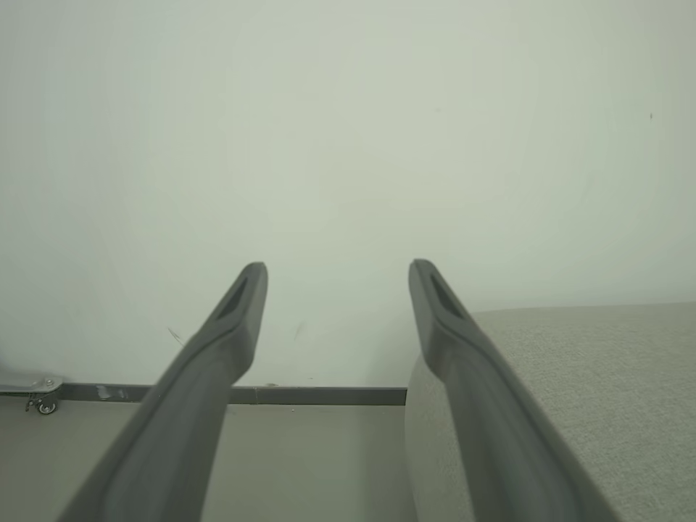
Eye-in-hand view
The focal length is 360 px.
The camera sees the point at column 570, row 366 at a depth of 375 mm.
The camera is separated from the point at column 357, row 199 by 670 mm.
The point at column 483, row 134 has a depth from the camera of 631 mm.
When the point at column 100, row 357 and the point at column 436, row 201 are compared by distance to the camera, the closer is the point at column 436, row 201.
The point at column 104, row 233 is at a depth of 692 mm.
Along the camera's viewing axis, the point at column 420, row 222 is 685 mm out.
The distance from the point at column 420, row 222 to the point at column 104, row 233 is 629 mm.
